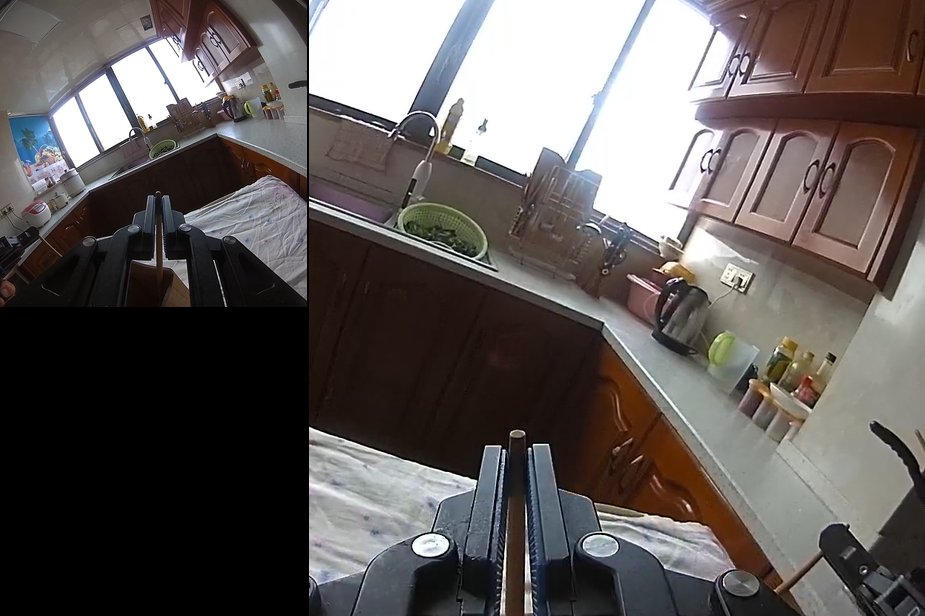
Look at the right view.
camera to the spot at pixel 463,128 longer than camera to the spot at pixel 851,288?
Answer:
Yes.
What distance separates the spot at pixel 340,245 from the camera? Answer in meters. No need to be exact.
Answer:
Approximately 1.1 m.
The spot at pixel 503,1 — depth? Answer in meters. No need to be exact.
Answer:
Approximately 1.6 m.
